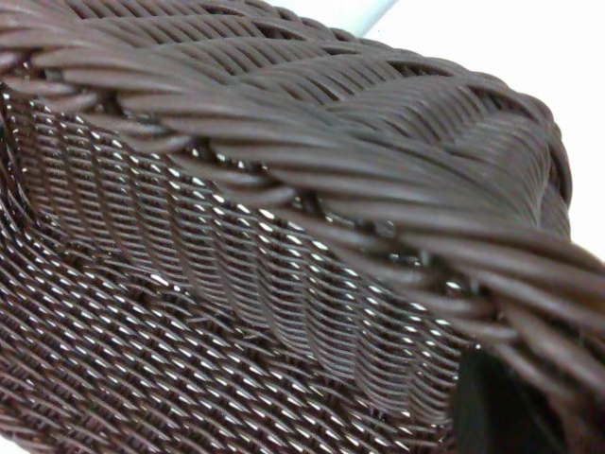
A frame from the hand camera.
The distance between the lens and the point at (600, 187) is 0.370 m.
